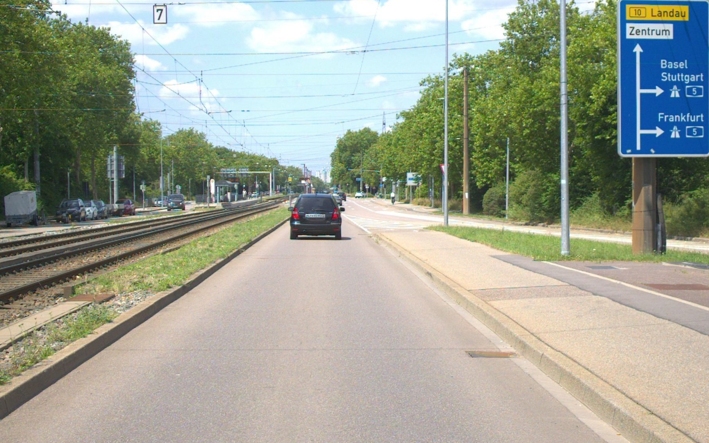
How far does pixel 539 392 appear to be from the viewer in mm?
10468

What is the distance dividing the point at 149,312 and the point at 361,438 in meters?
7.64

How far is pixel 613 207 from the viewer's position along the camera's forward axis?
7077 centimetres

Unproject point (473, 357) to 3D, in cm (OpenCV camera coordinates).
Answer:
(111, 127, 1264)

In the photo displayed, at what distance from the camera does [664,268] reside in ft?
75.1

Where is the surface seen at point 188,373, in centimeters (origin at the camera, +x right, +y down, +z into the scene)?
(-138, 126, 1126)

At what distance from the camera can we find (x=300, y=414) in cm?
925

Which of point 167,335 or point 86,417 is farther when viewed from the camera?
point 167,335

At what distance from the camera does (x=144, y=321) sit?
50.1ft

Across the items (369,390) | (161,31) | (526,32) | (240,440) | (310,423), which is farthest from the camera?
(526,32)

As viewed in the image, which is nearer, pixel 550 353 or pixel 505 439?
pixel 505 439

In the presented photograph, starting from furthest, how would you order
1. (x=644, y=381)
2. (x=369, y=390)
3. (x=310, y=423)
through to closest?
(x=369, y=390) > (x=644, y=381) > (x=310, y=423)

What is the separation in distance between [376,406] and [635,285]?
9.67m

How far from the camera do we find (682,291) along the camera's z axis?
17759 mm

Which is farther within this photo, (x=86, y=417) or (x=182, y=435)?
(x=86, y=417)

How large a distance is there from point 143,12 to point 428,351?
1832 cm

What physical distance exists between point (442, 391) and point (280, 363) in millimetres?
2065

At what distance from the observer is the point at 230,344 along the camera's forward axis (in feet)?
44.3

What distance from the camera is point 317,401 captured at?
9.75 m

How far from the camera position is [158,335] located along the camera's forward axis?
14.3m

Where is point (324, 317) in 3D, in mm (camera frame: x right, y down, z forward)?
(-366, 1181, 16662)

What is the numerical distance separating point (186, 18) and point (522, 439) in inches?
891

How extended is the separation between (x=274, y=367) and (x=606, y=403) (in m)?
3.46
